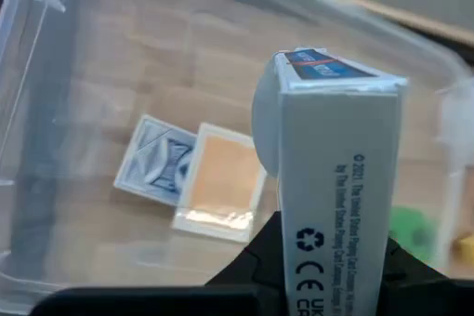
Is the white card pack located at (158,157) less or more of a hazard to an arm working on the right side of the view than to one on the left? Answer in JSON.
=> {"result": "less"}
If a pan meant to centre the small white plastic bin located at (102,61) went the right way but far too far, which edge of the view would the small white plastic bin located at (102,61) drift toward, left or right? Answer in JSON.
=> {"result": "right"}
